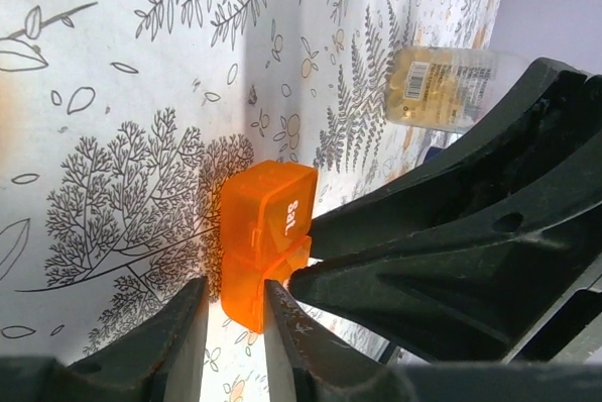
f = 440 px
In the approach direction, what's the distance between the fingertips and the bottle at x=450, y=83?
0.154m.
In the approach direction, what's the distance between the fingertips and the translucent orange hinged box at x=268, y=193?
0.019m.
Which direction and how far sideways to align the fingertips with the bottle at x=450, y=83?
Right: 0.128m.
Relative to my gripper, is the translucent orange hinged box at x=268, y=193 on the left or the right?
Right.
